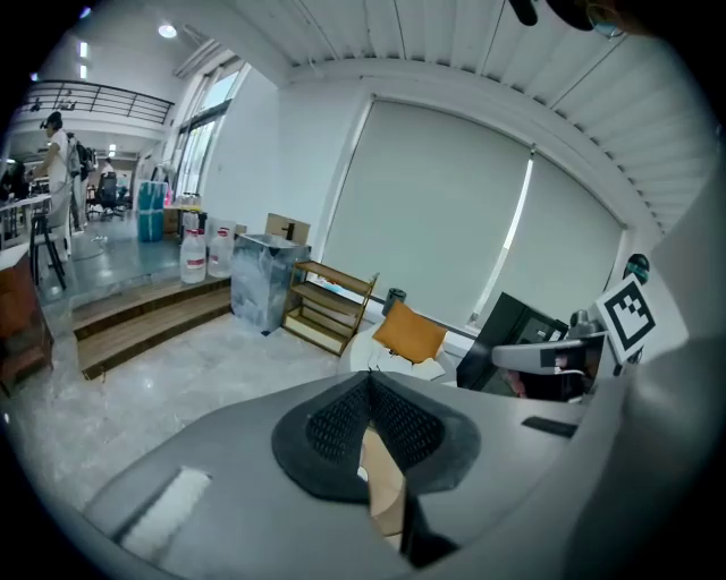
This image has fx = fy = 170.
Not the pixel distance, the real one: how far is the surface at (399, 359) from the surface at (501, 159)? about 207.9 centimetres
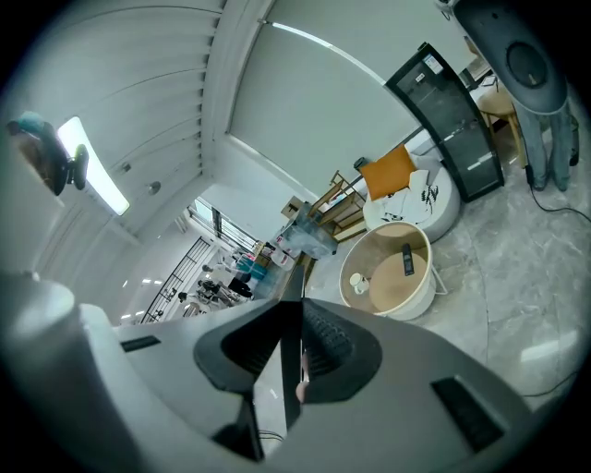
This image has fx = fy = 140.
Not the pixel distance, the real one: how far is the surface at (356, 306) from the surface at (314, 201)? about 173.4 centimetres
